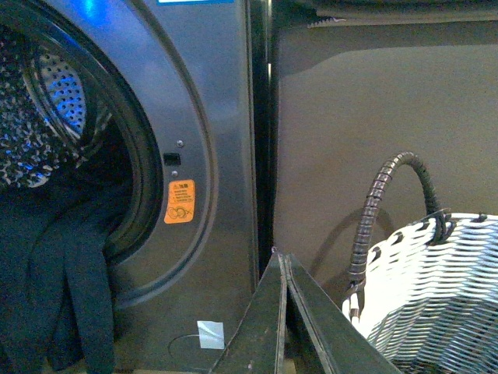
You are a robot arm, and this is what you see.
the orange sticker near (180, 201) aperture needed	1.3in
the orange sticker near (180, 201)–the clothes near (71, 281) distance	8.3in
measured depth of the white woven basket near (436, 289)	14.2in
